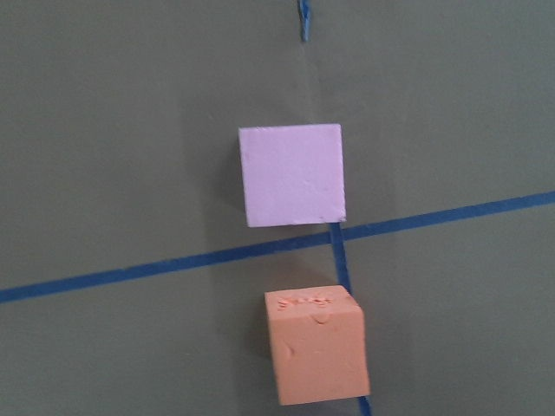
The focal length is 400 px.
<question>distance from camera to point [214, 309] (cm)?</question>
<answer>28.9 cm.</answer>
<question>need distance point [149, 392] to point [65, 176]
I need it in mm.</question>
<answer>165 mm.</answer>
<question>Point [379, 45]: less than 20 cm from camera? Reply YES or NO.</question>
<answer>NO.</answer>
